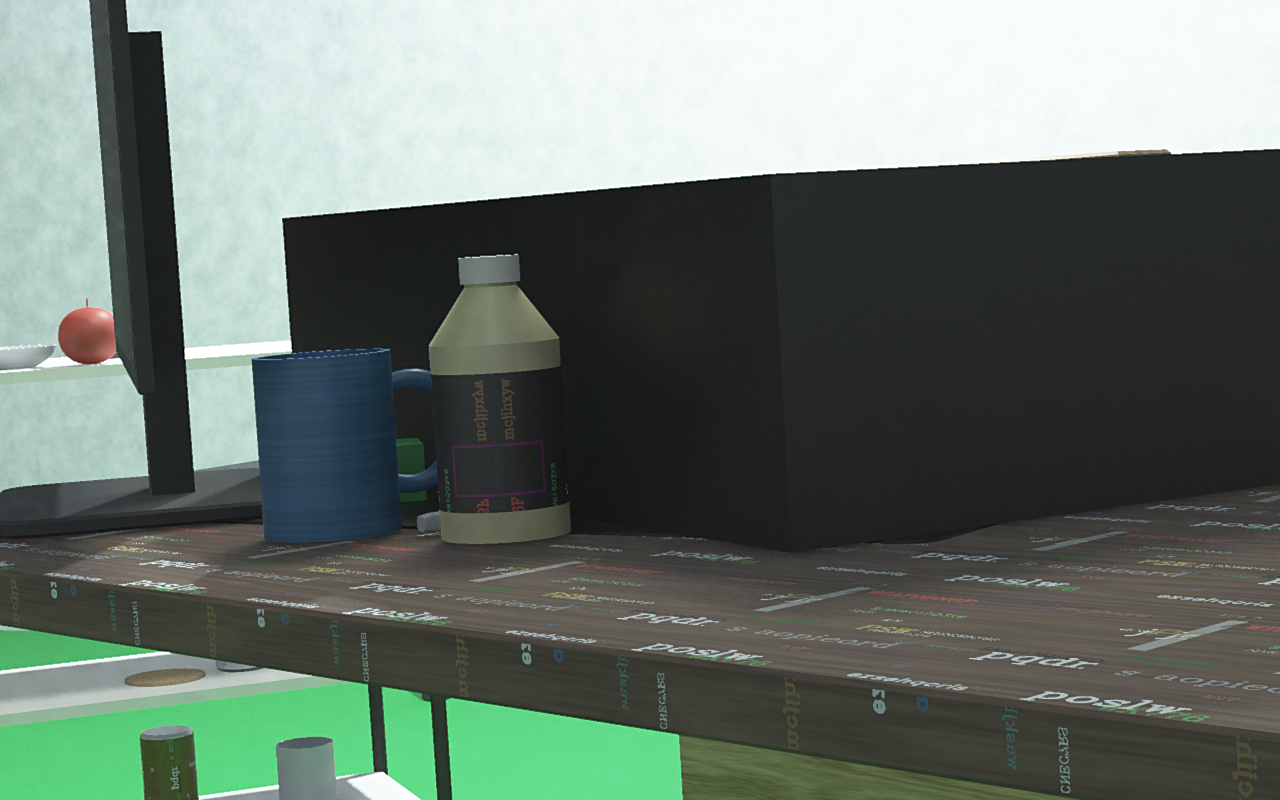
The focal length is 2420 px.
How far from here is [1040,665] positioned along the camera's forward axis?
31.34 inches

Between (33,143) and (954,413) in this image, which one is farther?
(33,143)

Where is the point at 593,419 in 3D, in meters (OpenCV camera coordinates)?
(-0.024, 0.010, 1.241)

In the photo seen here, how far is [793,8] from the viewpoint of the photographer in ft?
16.691

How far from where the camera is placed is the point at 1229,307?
1.211m

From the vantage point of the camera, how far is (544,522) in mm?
1189

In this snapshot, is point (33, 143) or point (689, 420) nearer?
point (689, 420)

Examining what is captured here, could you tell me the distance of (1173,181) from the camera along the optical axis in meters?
1.190

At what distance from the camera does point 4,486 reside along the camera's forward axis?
6041 mm

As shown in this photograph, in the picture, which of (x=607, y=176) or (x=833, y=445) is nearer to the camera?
(x=833, y=445)

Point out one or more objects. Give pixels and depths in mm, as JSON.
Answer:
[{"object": "mug", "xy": [331, 444], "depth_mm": 1229}]

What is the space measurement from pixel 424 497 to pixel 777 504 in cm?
34.6

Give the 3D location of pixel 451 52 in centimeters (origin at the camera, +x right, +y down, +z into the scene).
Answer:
(-42.3, -77.9, 542.4)

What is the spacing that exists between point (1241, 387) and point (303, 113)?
4.557 meters

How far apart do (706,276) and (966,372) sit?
0.130 meters

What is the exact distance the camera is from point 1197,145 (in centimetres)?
477.3

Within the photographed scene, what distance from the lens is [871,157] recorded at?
5.047m

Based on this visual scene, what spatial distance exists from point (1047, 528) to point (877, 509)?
0.277 feet
